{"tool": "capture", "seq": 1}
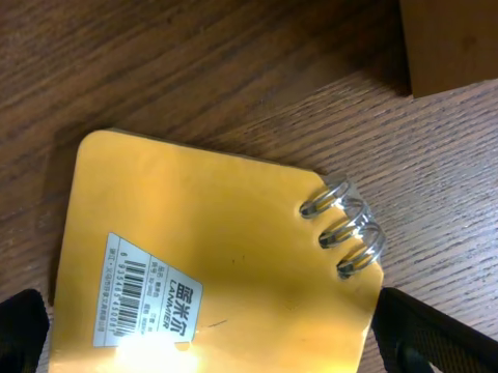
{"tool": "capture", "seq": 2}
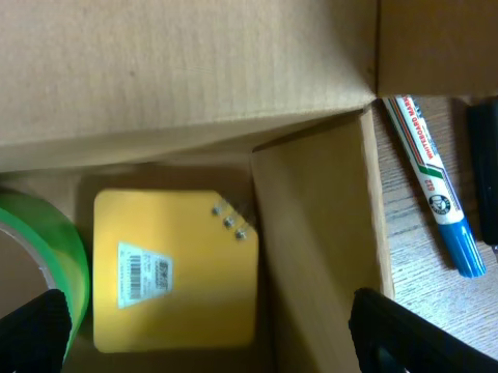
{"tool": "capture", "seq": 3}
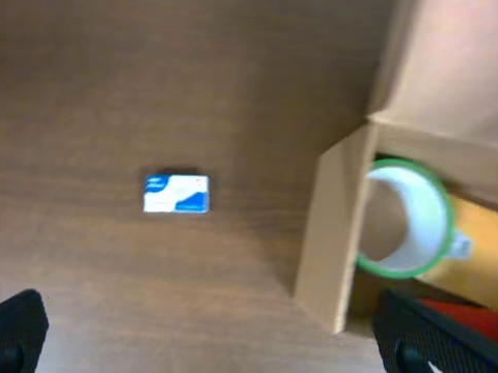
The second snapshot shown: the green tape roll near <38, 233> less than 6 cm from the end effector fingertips No
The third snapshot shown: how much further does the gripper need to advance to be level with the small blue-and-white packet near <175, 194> Close to 18.7 cm.
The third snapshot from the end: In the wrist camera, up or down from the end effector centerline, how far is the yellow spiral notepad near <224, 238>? It's 2.4 cm up.
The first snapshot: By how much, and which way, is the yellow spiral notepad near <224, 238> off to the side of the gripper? About 0.3 cm right, I think.
